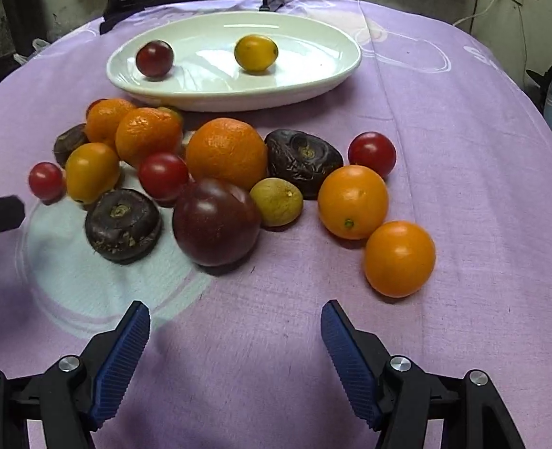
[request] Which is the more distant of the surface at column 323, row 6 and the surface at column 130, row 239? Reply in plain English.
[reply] The surface at column 323, row 6 lies farther out.
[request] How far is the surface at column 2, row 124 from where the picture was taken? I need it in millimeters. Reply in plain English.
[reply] 240 mm, roughly.
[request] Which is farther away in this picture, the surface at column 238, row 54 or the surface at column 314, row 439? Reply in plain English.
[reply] The surface at column 238, row 54 is farther.
